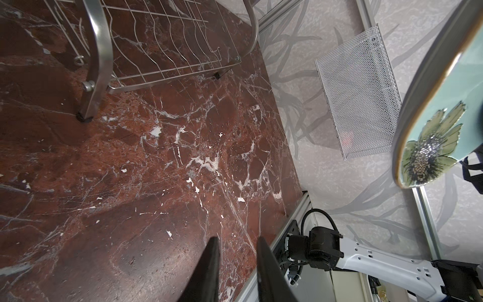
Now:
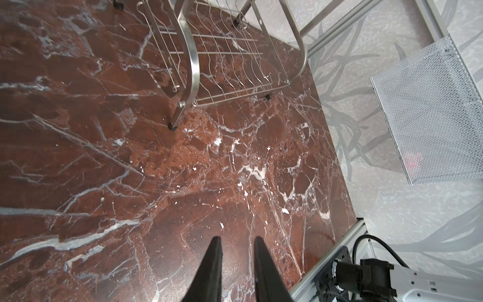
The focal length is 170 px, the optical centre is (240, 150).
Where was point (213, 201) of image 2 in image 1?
[155, 207]
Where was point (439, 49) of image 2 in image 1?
[367, 38]
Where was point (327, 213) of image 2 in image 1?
[279, 192]
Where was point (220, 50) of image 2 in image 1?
[150, 10]
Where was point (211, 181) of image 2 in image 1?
[150, 183]
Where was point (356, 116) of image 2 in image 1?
[301, 98]
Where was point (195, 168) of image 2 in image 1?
[124, 170]
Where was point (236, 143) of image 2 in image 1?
[181, 131]
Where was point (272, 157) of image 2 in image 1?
[225, 144]
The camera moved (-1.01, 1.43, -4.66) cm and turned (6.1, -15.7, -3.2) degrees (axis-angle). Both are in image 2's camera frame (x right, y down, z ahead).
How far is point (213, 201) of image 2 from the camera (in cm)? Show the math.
Same point in image 1: (155, 207)
Lens distortion: small
With the camera's turn undone = (155, 207) rotated by (-6.1, 15.7, 3.2) degrees = (202, 218)
Parallax in y = 218 − 201 = 17 px
Pixels from centre = 218 − 150 = 68 px
Depth = (focal length × move down − pixels from centre × move ahead) / parallax = (170 × 1.43 − 68 × (-4.66)) / 17 = (243.1 − (-316.88)) / 17 = 559.98 / 17 = 32.9 cm
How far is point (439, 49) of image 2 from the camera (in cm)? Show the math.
Same point in image 1: (367, 38)
Lens distortion: small, but non-square pixels can throw off triangulation
Depth ≈ 48.0 cm
